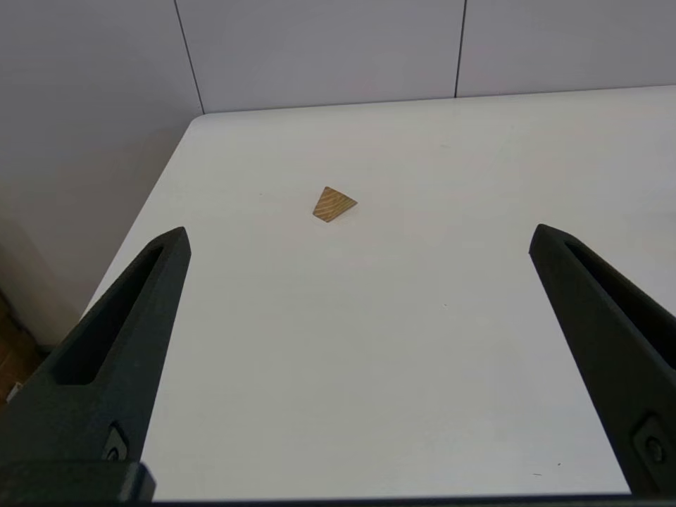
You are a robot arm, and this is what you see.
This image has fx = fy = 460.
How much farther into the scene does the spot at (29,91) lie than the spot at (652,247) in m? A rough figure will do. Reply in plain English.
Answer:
By about 0.26 meters.
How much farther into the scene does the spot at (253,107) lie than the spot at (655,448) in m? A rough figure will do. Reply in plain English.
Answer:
By about 0.64 meters.
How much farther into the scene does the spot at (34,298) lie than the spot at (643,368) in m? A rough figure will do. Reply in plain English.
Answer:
By about 1.00 meters.
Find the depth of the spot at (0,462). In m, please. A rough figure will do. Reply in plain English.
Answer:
It's roughly 0.06 meters from the lens.
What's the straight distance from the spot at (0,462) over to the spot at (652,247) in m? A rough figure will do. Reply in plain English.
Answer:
Somewhere around 0.50 meters.
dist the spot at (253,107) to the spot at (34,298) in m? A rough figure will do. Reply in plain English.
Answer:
Just about 0.78 meters.
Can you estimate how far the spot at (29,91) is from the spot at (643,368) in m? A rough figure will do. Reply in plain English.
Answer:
I get 0.85 meters.
